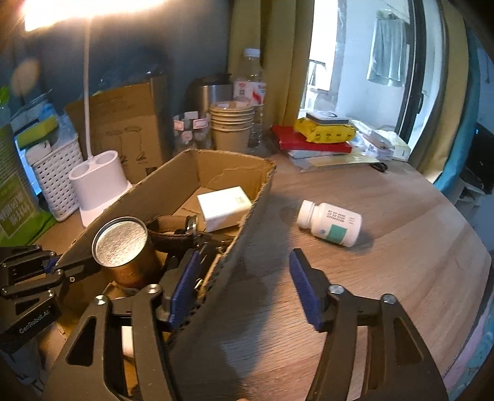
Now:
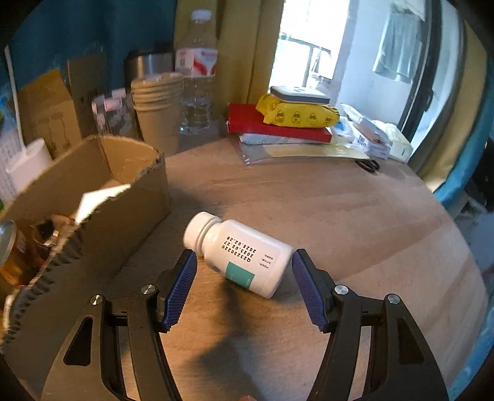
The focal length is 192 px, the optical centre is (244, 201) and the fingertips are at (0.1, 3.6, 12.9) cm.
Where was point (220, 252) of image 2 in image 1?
[326, 220]
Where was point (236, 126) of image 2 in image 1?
[285, 144]
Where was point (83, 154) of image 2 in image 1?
[183, 163]
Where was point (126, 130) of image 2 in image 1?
[208, 145]
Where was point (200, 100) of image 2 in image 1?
[256, 123]
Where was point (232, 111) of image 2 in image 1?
[280, 133]
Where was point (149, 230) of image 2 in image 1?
[258, 221]
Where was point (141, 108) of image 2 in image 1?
[224, 128]
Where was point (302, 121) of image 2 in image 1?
[332, 139]
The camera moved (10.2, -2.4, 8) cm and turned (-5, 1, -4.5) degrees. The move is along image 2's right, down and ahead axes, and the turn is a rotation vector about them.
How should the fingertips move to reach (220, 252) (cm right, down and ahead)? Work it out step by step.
Same point in image 1: (326, 220)
Lens distortion: too large to triangulate
Depth by eye ≈ 12.2 cm
Right of the camera = (x − centre x) × depth / focal length = (220 − 244) × 12.2 / 192 = -1.5 cm
Down from the camera = (y − centre y) × depth / focal length = (252 − 201) × 12.2 / 192 = 3.2 cm
From the fingertips = (right, down, depth) − fingertips = (-1.5, 3.2, 12.2) − (0.1, 3.6, 12.9) = (-1.6, -0.4, -0.7) cm
Between the fingers? yes
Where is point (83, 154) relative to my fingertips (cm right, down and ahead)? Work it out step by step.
Same point in image 1: (183, 163)
Lens distortion: too large to triangulate
Depth by eye ≈ 15.7 cm
Right of the camera ≈ -18.5 cm
Down from the camera ≈ -5.4 cm
From the fingertips = (right, down, depth) − fingertips = (-18.5, -5.4, 15.7) − (0.1, 3.6, 12.9) = (-18.6, -9.0, 2.8) cm
Between the fingers? no
